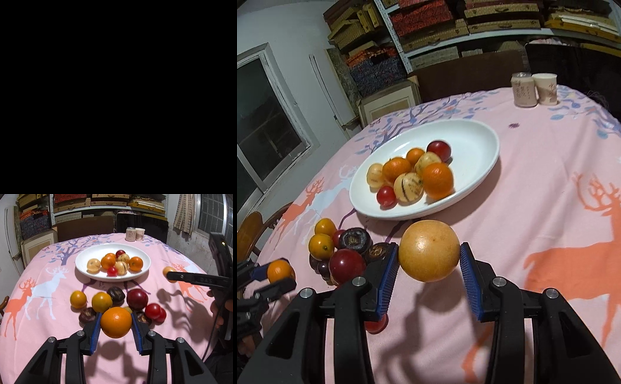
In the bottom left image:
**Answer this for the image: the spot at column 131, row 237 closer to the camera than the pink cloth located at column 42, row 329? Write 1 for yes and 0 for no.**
0

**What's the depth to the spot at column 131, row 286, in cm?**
26.5 cm

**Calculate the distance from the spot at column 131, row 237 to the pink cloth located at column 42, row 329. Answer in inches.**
25.0 in

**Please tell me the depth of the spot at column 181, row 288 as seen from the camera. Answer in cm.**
26.7 cm

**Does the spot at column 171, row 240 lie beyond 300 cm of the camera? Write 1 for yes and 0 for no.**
0

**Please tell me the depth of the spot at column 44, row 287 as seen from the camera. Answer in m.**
0.239 m

